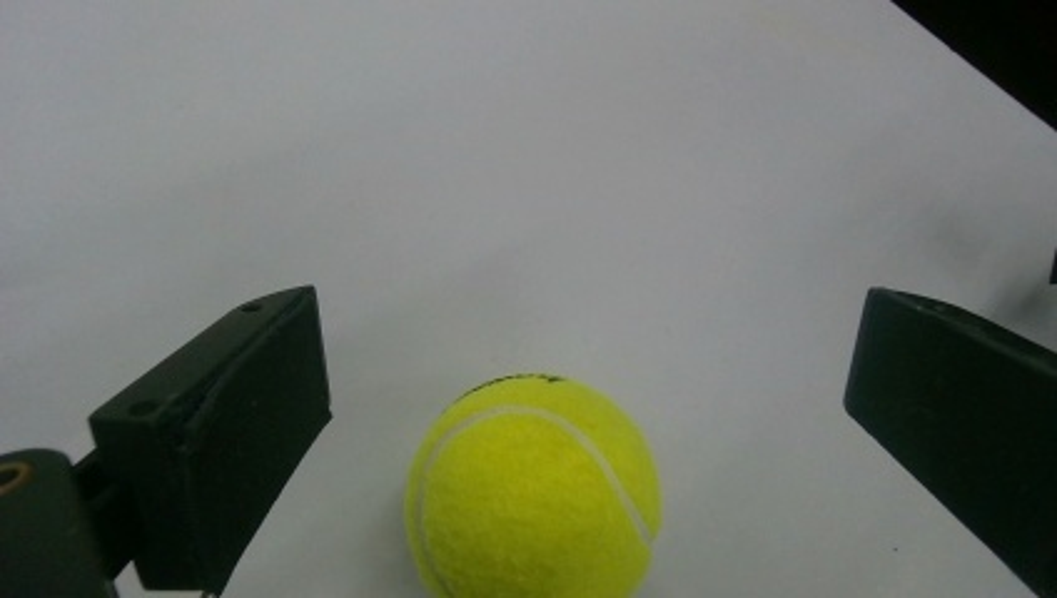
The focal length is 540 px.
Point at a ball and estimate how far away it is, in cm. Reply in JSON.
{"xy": [534, 492], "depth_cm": 11.6}
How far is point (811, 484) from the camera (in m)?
0.207
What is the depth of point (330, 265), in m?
0.197
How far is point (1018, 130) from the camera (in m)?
0.359
